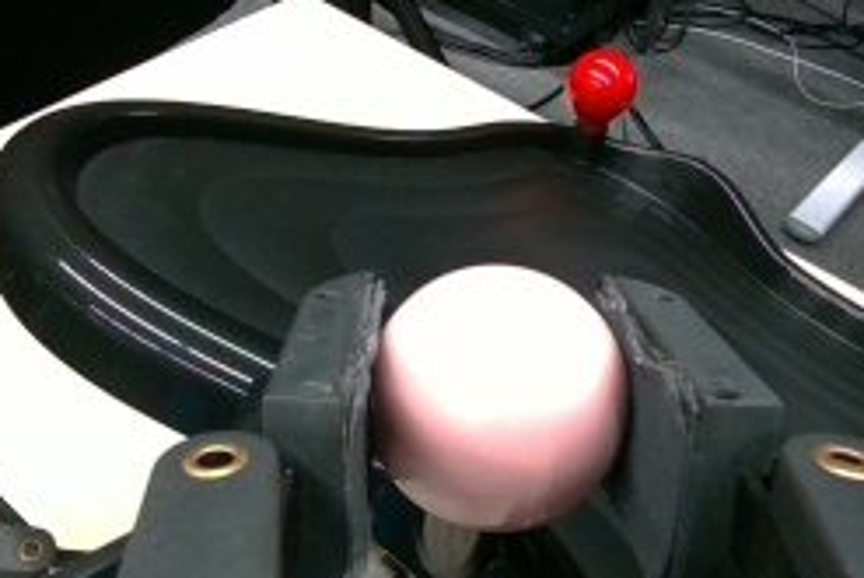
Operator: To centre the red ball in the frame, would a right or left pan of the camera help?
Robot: Right.
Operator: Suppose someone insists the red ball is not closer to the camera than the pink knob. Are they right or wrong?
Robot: Right.
